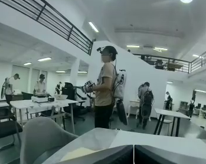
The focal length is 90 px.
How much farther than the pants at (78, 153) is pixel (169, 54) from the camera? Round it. 21 feet
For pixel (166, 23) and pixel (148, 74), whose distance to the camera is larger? pixel (166, 23)
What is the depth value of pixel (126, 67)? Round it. 13 feet
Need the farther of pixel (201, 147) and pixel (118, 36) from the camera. pixel (118, 36)
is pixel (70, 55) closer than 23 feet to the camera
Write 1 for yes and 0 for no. 1
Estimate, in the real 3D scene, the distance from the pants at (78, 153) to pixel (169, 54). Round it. 31 feet
